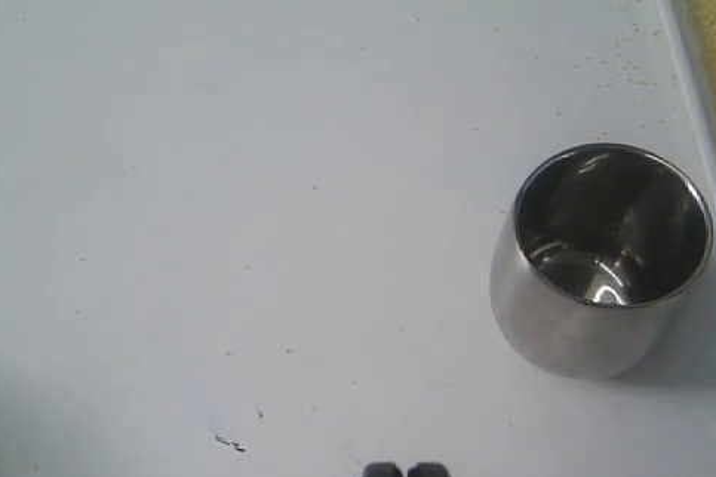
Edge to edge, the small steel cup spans 2.5 inches.
